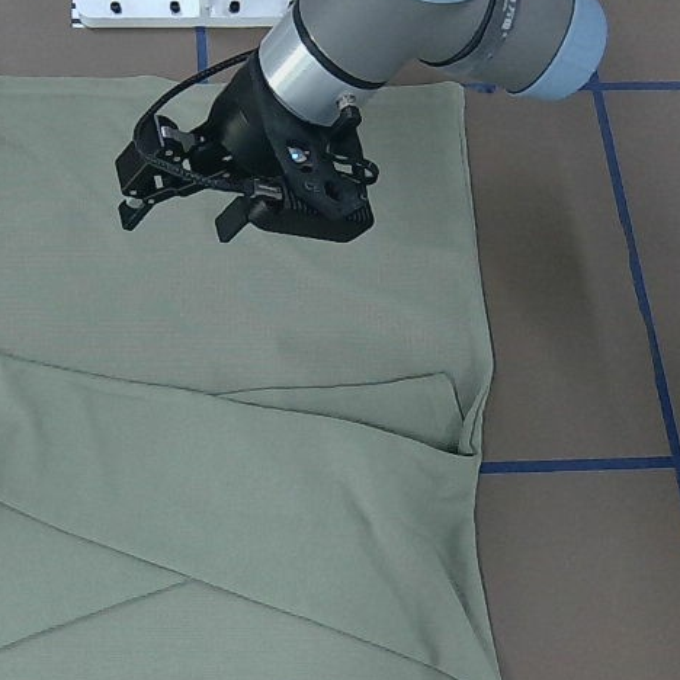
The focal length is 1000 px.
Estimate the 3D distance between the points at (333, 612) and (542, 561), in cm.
17.7
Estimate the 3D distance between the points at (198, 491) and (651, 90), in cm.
61.8
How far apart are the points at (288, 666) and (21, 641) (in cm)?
20.6
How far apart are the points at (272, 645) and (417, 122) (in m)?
0.520
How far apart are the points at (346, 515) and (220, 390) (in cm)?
15.2
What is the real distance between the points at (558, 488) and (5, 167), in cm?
58.2
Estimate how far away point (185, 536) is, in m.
0.809
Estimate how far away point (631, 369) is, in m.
0.890
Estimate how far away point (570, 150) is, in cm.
99.1
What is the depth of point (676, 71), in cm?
103.5
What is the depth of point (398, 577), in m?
0.804
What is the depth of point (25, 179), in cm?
94.1
